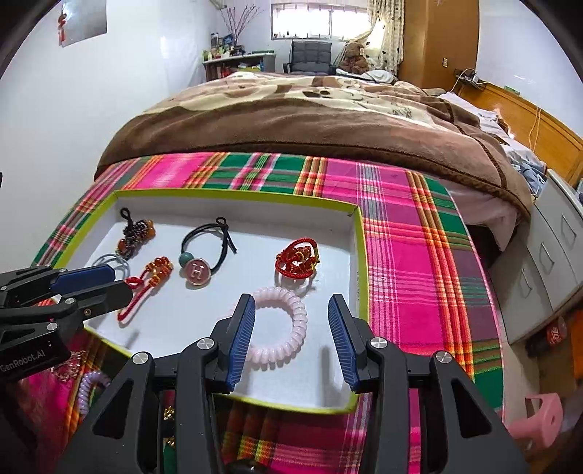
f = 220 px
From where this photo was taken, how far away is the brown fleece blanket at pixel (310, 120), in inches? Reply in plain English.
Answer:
About 23 in.
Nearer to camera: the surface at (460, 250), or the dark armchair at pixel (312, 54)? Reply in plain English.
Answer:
The surface at (460, 250) is nearer the lens.
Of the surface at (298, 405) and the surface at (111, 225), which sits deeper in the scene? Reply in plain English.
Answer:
The surface at (111, 225) is the farther one.
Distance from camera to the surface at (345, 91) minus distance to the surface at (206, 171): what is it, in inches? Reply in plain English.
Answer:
21 in behind.
